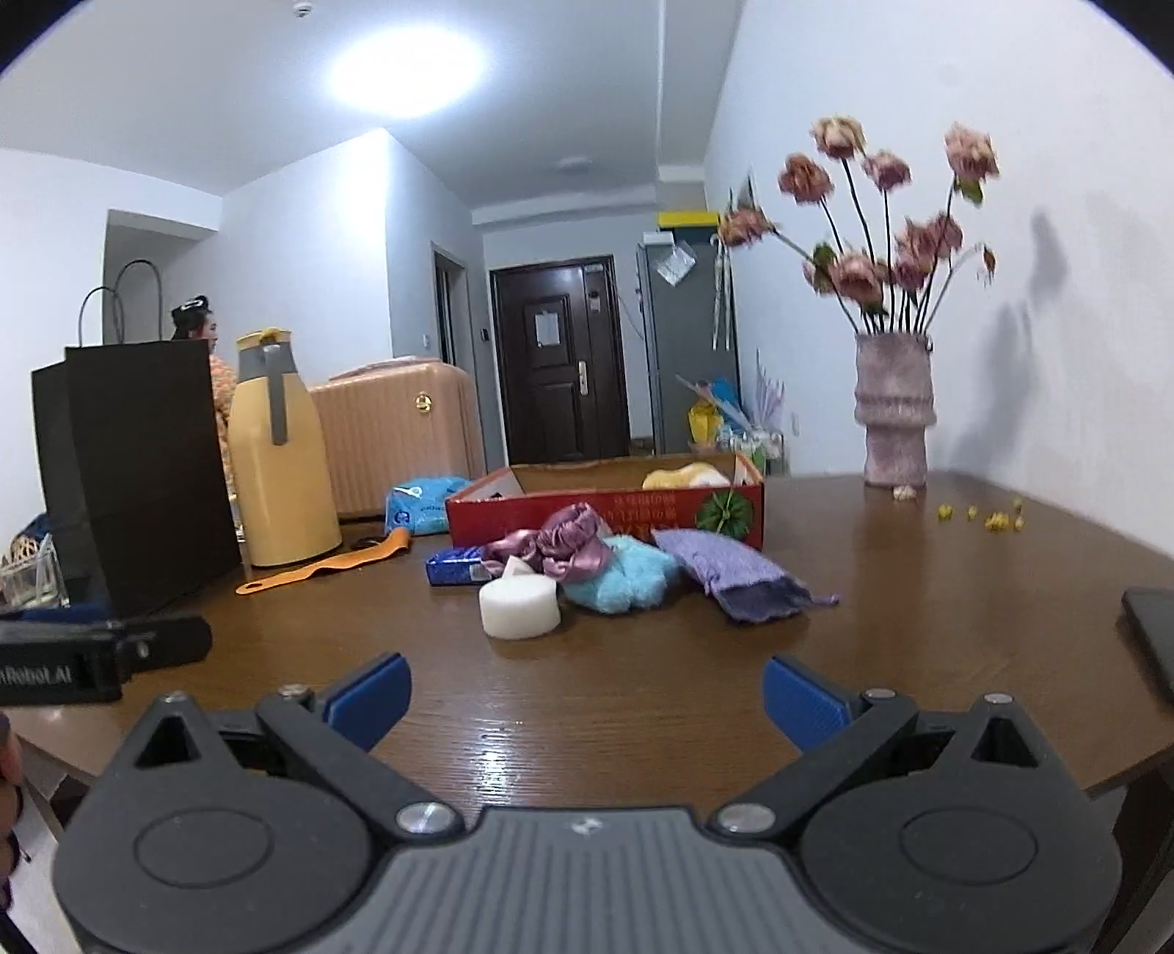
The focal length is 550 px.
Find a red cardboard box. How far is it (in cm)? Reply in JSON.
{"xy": [515, 498], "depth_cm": 55.3}
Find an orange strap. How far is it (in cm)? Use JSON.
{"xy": [401, 538], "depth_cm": 66.7}
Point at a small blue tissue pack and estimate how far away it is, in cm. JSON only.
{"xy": [450, 568], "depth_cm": 51.5}
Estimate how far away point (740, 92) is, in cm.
185.2
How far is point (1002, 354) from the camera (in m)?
0.664
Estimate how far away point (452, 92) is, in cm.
228.0
